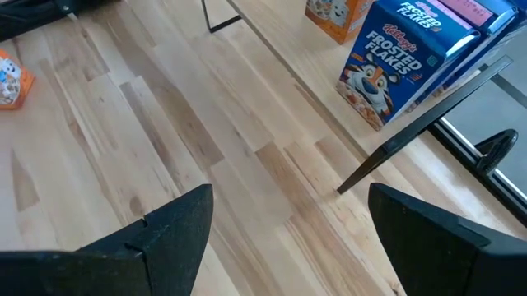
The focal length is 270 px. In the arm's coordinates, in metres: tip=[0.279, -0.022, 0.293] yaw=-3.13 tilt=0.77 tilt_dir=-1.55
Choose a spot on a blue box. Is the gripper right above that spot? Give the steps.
Blue box: pixel (414, 38)
Where the gripper would land: (279, 244)
Gap right in the image: about 0.097 m
Gap up in the image: about 0.127 m
Image right, in the arm's axes = (cos(yaw), sin(yaw)) = (cos(-3.13), sin(-3.13)) = (-1.000, -0.012)
Image up, in the arm's axes = (-sin(yaw), cos(yaw)) = (0.012, -1.000)
Move = gap right * image right + gap up * image up = 0.097 * (-1.000, -0.012) + 0.127 * (0.012, -1.000) = (-0.095, -0.128) m
Goal = tip + move = (0.279, -0.022) + (-0.095, -0.128) = (0.184, -0.150) m
Length of the move = sqrt((-0.095)^2 + (-0.128)^2) = 0.159 m
Lined up (within 0.02 m)? 0.159 >= 0.02, so no
